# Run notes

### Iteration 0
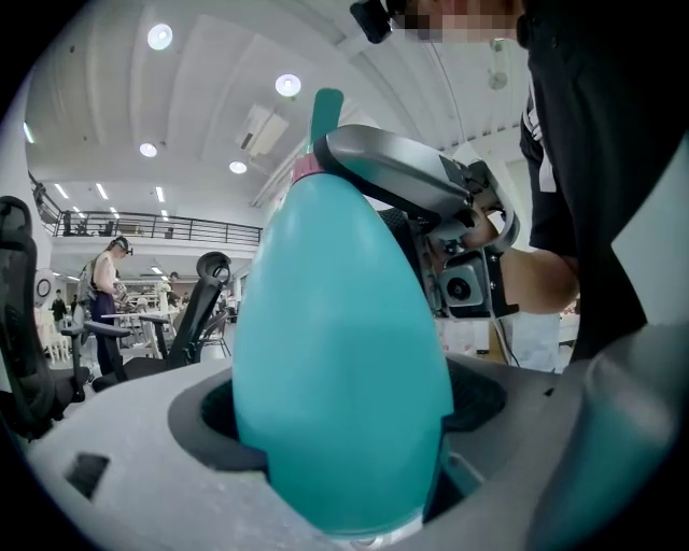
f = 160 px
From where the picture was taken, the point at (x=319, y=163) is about 7.5 cm away.

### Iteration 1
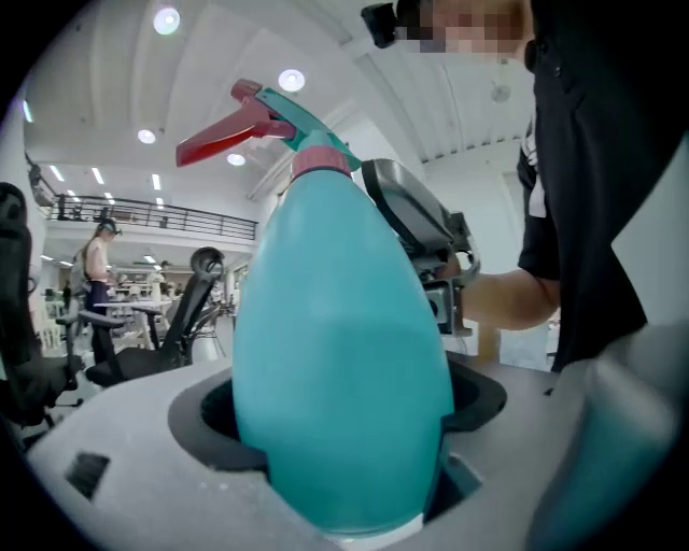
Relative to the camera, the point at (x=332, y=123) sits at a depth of 156.9 cm.

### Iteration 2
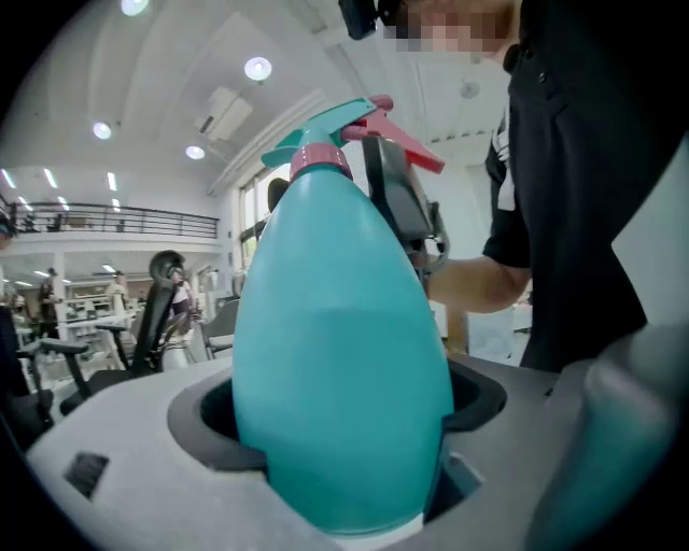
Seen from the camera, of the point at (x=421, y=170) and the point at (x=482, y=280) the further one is the point at (x=421, y=170).
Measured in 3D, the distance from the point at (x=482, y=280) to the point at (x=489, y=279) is 1.5 cm.
